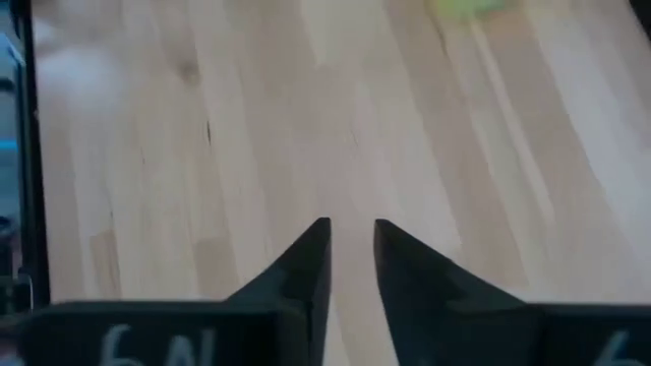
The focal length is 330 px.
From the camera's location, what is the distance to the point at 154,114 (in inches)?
16.23

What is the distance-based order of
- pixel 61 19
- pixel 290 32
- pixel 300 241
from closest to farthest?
pixel 300 241 → pixel 290 32 → pixel 61 19

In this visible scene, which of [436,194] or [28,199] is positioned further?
[28,199]

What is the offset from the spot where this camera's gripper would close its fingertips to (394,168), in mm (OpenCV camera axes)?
(64, -36, 247)

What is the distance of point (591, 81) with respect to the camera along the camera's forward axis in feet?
1.118

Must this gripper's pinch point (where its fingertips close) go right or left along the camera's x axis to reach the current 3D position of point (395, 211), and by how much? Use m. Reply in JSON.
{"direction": "right", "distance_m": 0.064}

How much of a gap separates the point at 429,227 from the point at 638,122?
0.233 m

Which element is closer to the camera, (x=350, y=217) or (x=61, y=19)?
(x=350, y=217)

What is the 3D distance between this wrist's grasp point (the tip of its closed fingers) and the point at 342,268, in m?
0.246

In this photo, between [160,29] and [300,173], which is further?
[160,29]

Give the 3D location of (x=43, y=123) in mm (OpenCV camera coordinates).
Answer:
(-378, -82, 436)

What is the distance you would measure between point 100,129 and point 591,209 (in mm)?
570

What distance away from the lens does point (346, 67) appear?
0.385m

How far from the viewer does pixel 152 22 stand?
1.436 feet

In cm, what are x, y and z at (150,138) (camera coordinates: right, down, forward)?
(-21.8, -5.7, 40.7)

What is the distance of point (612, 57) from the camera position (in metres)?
0.342

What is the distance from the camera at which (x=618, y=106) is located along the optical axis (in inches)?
13.10

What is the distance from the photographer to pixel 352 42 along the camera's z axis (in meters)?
0.390

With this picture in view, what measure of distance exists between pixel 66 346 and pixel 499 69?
1.365ft

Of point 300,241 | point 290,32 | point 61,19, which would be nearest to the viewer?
point 300,241

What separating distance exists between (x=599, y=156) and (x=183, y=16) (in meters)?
0.514

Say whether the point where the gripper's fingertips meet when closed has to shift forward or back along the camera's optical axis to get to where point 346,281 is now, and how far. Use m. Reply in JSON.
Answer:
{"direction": "forward", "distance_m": 0.233}

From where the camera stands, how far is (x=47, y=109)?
1.440 ft

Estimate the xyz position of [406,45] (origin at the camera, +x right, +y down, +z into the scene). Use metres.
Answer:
(0.094, -0.161, 0.379)

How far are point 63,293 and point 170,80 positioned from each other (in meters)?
0.288

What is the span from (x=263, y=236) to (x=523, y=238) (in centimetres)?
26.8

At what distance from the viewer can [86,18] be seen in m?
0.456
